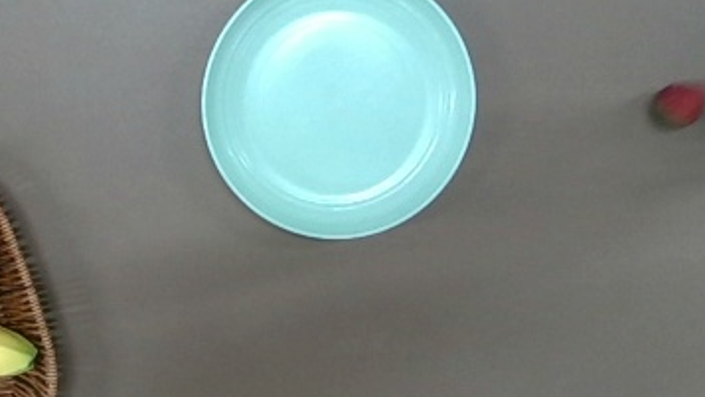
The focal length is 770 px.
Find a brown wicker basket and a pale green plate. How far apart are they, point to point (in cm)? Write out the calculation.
Brown wicker basket: pixel (12, 386), depth ≈ 58.8 cm
Pale green plate: pixel (338, 101), depth ≈ 57.1 cm
Difference in the image plane ≈ 33.0 cm
Depth difference = 58.8 − 57.1 = 1.7 cm
Straight-line distance = √(difference in the image plane² + depth difference²) = √(33.0² + 1.7²) = 33.0 cm
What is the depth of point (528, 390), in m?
0.60
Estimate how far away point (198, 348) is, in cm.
60.2
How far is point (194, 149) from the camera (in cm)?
58.0
